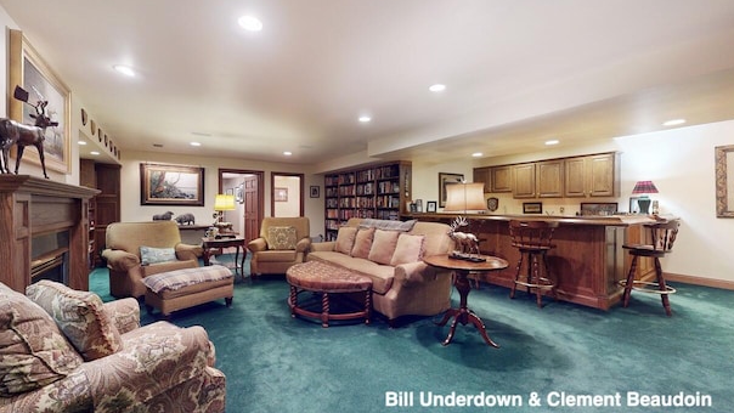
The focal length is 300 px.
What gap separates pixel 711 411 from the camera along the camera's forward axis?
5.76 feet

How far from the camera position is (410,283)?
9.27ft

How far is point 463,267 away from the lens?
92.4 inches

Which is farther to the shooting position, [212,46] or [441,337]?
[441,337]

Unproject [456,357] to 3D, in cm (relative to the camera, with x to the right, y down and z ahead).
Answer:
(66, 112, 227)

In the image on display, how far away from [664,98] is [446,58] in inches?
78.5

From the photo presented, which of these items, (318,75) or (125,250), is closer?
(318,75)

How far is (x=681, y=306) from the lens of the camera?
11.4ft

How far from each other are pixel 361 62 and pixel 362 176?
4426mm

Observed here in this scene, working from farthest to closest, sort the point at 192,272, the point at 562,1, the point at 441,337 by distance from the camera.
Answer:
the point at 192,272 > the point at 441,337 > the point at 562,1

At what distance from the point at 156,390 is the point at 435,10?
7.59 ft

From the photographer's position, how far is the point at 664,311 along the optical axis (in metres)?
3.31

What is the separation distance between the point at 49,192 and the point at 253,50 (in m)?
1.66

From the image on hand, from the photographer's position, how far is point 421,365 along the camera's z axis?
7.15 ft

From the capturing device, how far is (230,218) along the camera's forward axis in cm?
889

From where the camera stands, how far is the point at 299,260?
463cm

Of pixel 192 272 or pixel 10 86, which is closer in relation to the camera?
pixel 10 86

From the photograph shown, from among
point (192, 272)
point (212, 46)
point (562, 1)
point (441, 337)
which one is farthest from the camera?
point (192, 272)

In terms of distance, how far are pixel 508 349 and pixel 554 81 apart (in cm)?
237

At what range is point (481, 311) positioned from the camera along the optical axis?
3266 mm

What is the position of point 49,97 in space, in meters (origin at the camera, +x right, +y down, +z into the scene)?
(-2.48, -0.85, 2.31)

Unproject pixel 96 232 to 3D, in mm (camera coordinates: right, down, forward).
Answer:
(-4963, 477, 5451)

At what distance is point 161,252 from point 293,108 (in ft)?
8.04
